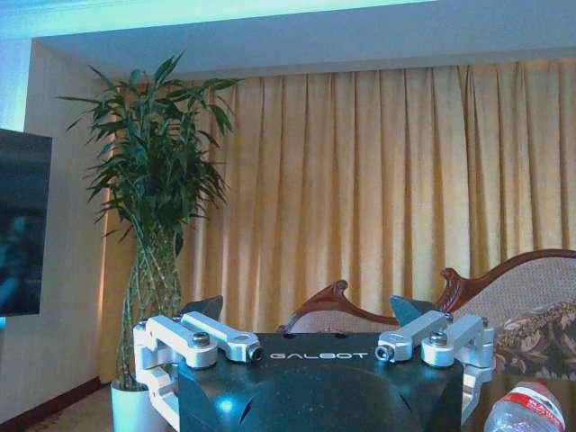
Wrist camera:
Give me the range from the camera to the spot at pixel (x=318, y=76).
A. 5.8 feet
B. 8.6 feet
B
For this image, determine the depth of the spot at pixel (x=156, y=257).
A. 20.8 feet
B. 11.5 feet
C. 6.4 feet
C
Tell me how far it is between the spot at pixel (x=412, y=200) and the spot at pixel (x=318, y=76).
A. 3.8 feet
B. 6.9 feet
C. 12.6 feet
D. 23.2 feet
A
Estimate the distance between the camera and the spot at pixel (x=399, y=217).
A. 4.7 feet
B. 8.0 feet
C. 22.7 feet
D. 13.4 feet
B
